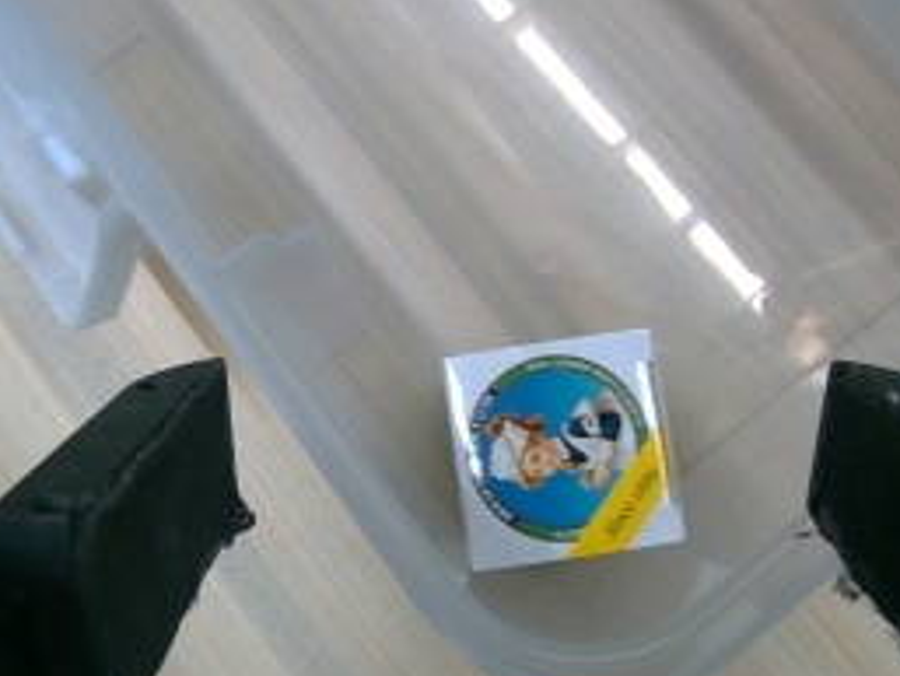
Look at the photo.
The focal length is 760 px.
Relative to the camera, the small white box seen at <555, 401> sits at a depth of 15.7 centimetres.
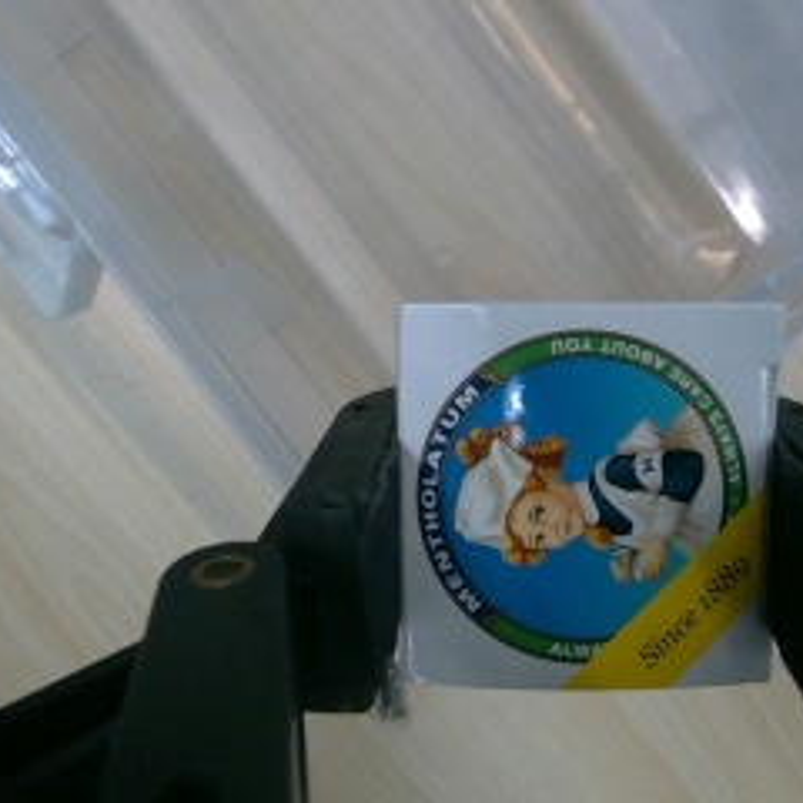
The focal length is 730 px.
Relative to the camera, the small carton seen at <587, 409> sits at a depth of 8.6 centimetres.
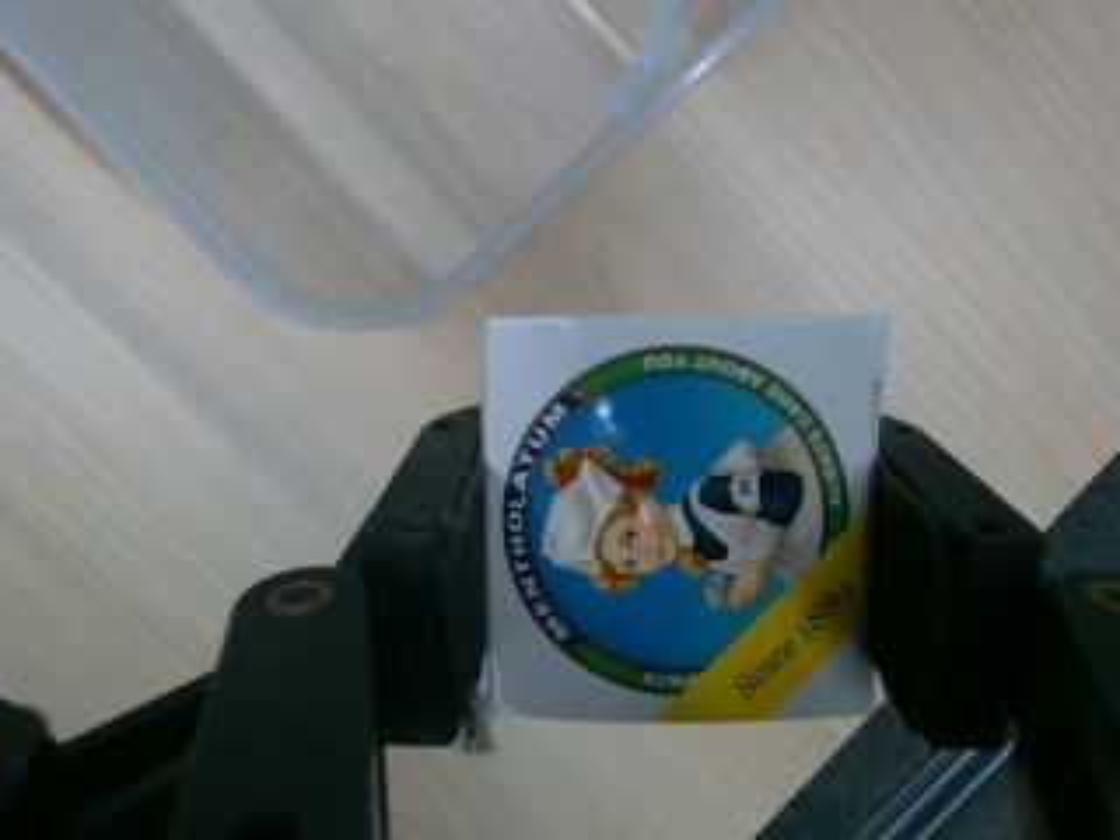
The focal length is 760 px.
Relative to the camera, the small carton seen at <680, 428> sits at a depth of 8.6 centimetres.
